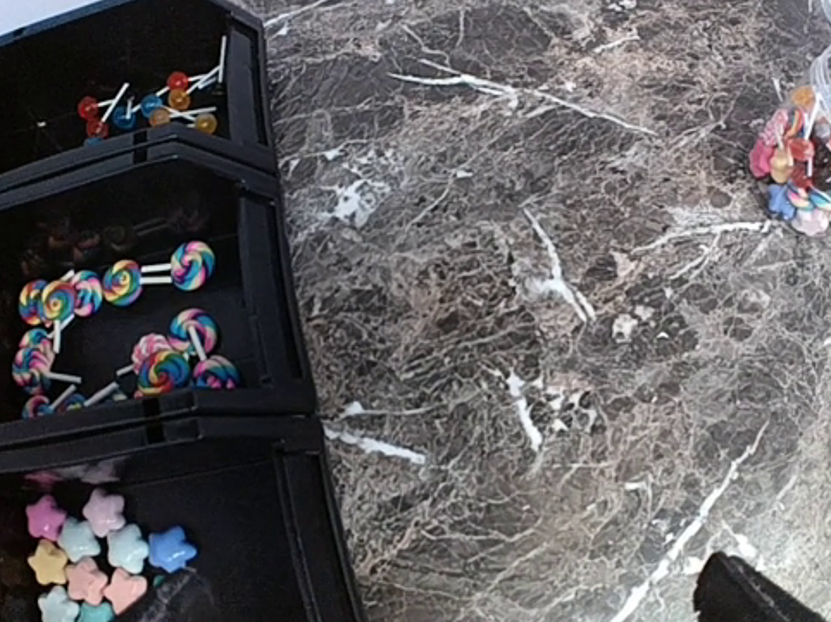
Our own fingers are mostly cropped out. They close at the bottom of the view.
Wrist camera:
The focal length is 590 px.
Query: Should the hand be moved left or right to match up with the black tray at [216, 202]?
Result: Left.
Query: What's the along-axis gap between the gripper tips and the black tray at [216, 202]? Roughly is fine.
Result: Around 21 centimeters.
